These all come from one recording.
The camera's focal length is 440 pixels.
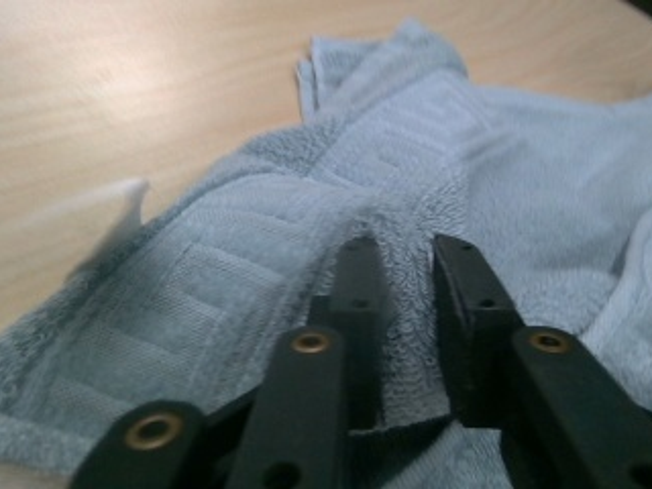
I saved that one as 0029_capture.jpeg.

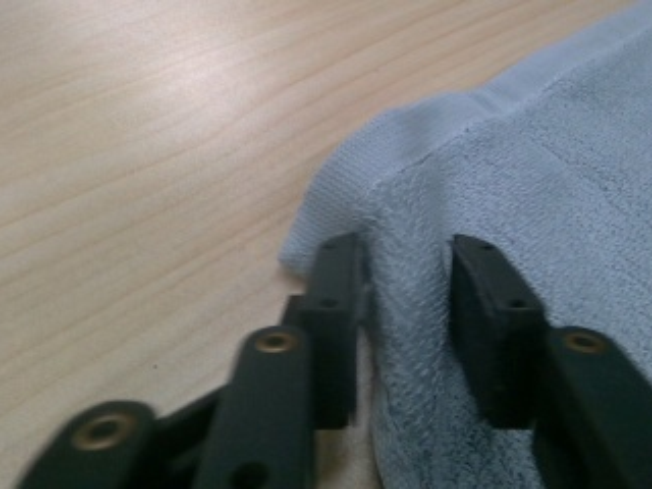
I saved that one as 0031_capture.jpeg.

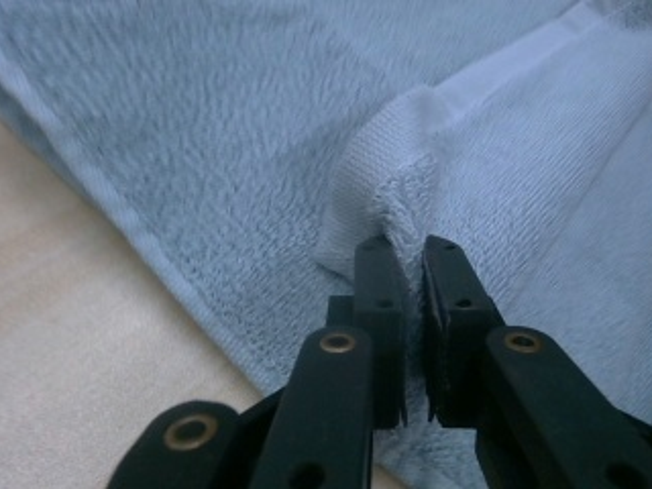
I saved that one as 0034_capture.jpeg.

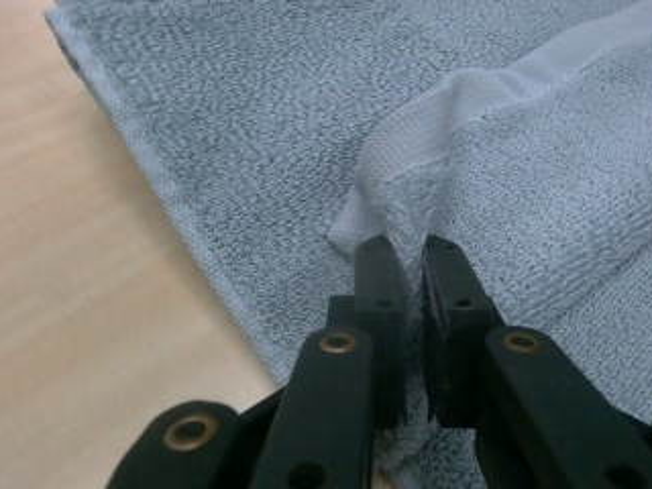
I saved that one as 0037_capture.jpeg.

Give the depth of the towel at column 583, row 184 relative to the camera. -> 12.4 centimeters
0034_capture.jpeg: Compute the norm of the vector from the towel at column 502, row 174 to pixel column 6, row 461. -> 14.7 centimeters
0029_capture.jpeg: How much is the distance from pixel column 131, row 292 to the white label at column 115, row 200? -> 5.7 centimeters
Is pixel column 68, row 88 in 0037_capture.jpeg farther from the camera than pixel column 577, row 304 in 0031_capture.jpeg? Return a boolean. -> true
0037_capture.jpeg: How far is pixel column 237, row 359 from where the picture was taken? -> 10.0 centimeters
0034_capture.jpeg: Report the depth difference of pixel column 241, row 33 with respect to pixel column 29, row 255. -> 3.8 centimeters
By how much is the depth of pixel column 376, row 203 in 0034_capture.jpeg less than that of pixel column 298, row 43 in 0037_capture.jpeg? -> 5.3 centimeters
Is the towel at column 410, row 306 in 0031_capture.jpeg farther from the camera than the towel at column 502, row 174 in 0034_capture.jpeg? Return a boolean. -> false
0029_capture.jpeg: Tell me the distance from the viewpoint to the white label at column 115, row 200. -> 18.0 centimeters
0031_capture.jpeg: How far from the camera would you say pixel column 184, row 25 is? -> 17.3 centimeters
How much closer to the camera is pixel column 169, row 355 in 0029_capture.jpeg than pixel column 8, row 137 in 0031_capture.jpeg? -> 2.1 centimeters
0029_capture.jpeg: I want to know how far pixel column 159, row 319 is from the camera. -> 13.0 centimeters
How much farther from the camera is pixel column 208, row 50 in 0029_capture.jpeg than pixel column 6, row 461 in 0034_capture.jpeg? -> 14.9 centimeters
